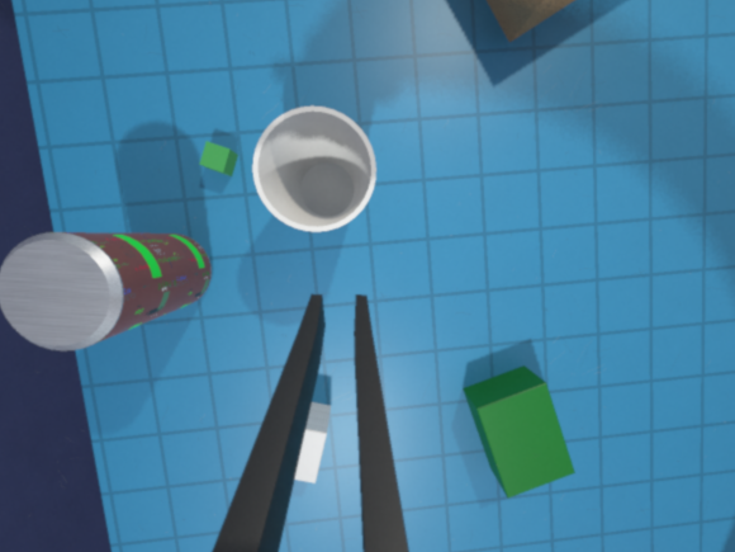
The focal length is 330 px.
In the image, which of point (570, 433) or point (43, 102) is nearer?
point (43, 102)

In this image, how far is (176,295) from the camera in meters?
0.246

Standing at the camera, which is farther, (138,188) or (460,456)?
(460,456)

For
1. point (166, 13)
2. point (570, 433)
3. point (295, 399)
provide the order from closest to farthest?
point (295, 399), point (166, 13), point (570, 433)

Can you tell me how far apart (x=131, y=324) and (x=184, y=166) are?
15.2 cm

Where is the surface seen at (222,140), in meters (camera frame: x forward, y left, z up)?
(0.289, 0.127, 0.120)

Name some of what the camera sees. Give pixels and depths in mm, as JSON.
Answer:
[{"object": "cube", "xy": [218, 159], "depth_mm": 272}, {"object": "cup", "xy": [314, 169], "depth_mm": 291}, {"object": "box", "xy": [518, 430], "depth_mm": 289}, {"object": "can", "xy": [98, 284], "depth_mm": 181}]

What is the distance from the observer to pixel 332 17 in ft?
0.917

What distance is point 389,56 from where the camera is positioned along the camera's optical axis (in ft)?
0.934

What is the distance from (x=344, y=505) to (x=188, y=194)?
33.2 centimetres

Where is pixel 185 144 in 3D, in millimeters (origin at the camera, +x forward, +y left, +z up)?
(288, 159, 116)

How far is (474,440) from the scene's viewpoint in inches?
13.07

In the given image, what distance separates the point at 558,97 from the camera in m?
0.294

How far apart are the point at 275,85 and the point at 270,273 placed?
0.165 metres

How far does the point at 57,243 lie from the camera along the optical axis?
0.177m

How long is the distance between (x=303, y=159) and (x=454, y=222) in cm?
14.5

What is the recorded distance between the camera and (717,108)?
300 millimetres

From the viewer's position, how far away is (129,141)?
28.7cm
